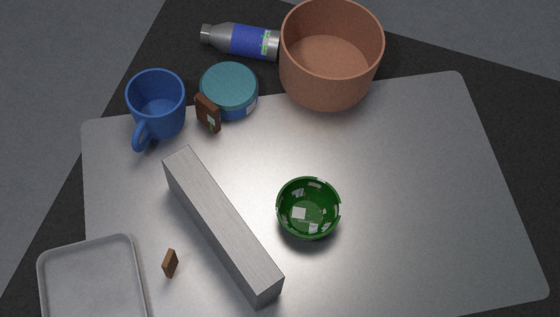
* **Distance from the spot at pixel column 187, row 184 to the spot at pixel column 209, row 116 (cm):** 13.2
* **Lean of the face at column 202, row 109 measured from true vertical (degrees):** 0
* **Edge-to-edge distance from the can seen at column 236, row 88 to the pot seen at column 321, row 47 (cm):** 3.8
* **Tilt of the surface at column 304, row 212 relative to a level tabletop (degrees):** 0
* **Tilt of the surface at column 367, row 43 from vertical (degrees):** 2
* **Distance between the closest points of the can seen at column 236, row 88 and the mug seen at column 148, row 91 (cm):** 2.5
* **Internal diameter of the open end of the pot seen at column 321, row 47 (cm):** 14.0
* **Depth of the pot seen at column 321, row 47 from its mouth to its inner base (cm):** 8.0
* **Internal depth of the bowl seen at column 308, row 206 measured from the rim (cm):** 3.5
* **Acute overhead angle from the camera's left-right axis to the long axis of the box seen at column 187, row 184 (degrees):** 54
